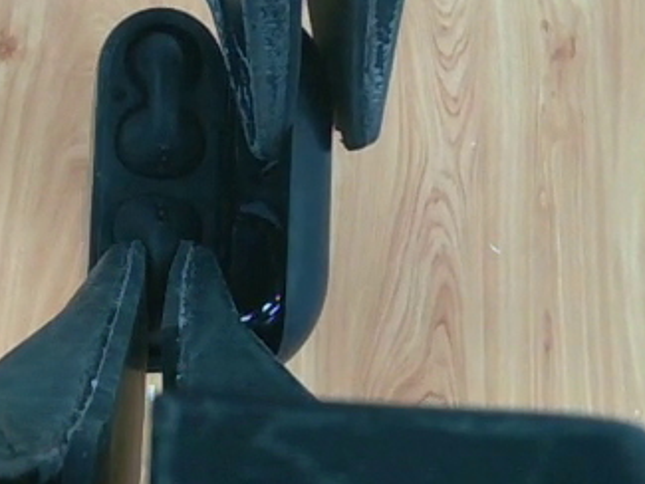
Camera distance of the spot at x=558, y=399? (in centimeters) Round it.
52 centimetres.
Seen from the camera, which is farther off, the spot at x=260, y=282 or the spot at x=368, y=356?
The spot at x=368, y=356.
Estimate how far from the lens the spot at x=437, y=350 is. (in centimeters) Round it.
50 centimetres.
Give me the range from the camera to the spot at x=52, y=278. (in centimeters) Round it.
42 centimetres.
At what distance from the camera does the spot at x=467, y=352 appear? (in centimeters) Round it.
51 centimetres.
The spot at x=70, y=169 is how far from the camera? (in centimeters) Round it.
44 centimetres.
